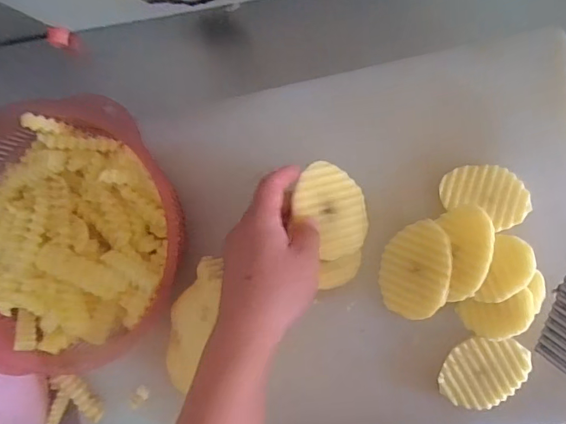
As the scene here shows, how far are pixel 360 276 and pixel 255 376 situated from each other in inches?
6.44

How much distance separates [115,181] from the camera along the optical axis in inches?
15.90

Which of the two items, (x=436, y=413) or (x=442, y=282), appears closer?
(x=442, y=282)

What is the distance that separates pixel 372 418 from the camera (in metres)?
0.39

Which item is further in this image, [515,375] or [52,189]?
[52,189]

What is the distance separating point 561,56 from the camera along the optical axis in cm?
34.7

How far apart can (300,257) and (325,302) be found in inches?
4.53

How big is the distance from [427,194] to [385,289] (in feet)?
0.36

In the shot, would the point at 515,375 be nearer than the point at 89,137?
Yes

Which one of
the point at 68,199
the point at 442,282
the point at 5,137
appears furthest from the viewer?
the point at 5,137

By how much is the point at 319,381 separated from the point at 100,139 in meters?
0.32

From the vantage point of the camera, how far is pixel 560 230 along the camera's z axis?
351 millimetres

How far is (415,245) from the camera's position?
364 millimetres

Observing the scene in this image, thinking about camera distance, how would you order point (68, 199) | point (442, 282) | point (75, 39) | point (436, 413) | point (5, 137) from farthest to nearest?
point (75, 39)
point (5, 137)
point (68, 199)
point (436, 413)
point (442, 282)

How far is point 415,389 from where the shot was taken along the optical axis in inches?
15.42

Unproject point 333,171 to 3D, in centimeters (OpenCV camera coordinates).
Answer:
(4.8, -3.7, 38.0)

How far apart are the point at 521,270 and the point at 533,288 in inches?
0.87

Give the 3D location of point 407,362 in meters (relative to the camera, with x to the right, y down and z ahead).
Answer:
(0.123, 0.147, 0.394)

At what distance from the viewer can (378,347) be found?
0.40 m

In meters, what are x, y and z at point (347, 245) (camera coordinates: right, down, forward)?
(0.061, 0.031, 0.379)

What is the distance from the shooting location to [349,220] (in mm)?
379

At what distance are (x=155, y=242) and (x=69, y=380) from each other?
0.660 ft

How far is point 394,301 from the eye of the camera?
373 mm
